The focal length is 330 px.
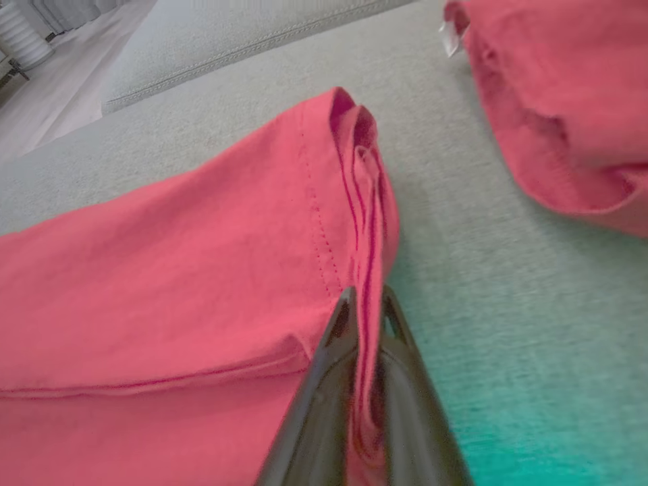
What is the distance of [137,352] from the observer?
4.90 inches

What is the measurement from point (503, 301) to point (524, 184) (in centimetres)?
4.4

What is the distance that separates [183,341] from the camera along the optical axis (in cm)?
12.1

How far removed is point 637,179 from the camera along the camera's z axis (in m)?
0.074

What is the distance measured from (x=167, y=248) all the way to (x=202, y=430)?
0.077 metres

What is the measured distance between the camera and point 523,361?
0.284 ft

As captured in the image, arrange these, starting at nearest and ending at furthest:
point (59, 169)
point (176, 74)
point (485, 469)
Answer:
1. point (485, 469)
2. point (59, 169)
3. point (176, 74)

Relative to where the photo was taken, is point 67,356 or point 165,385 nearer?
point 165,385

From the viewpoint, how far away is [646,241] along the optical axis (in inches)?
3.67

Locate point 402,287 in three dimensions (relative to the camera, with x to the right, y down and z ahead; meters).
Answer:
(0.027, 0.015, 0.111)

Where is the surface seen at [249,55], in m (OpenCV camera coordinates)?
(-0.092, -0.234, 0.445)

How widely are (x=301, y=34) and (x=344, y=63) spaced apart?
24.9cm

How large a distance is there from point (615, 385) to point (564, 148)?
7.2 cm

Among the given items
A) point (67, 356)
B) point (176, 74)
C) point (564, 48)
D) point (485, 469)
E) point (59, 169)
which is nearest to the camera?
point (485, 469)

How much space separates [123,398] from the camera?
11.9cm

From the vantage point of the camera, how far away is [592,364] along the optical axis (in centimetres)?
8.0

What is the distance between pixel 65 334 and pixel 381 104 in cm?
17.7

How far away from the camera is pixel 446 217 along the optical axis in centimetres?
12.2

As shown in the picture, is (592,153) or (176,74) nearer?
(592,153)

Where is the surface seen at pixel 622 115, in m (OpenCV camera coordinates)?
(0.074, -0.032, 0.075)

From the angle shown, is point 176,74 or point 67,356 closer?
point 67,356

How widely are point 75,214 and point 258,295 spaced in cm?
11.9

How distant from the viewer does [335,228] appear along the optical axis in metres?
0.121
